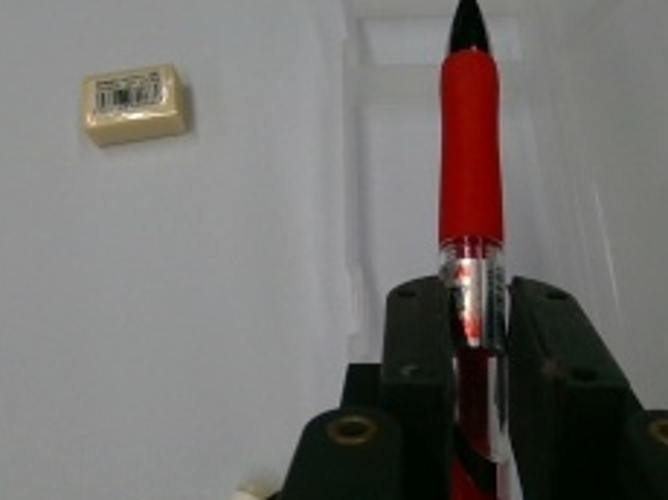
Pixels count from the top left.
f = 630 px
Input: If the left half of the photo were blacked out, could you still see the rectangular barcode-labelled eraser?
Output: no
Input: In an unaltered print of this photo, which half, right or left, should you tell a friend to check for the rectangular barcode-labelled eraser?
Output: left
